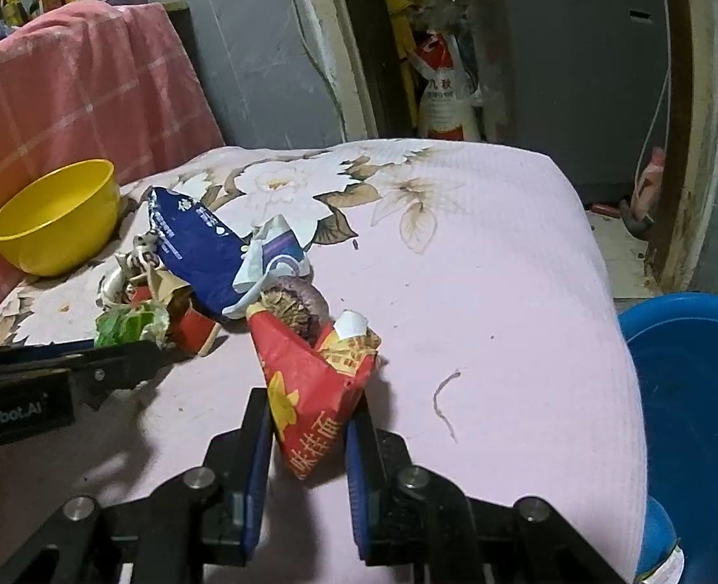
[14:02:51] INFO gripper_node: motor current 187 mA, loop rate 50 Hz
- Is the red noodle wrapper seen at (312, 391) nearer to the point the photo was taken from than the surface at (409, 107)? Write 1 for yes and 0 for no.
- 1
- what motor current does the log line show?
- 187 mA
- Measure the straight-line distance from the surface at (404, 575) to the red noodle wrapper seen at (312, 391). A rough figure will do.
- Around 61 millimeters, point to point.
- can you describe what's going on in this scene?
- a gripper is holding a crumpled wrapper over a cloth-covered surface with a floral print. a pile of scraps and packaging sits behind it, next to a bowl. there's a tub off to the right and a doorway in the background.
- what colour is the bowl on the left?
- yellow
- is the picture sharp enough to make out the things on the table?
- yes, the items on the table are reasonably clear, though the background is dim and a bit soft.
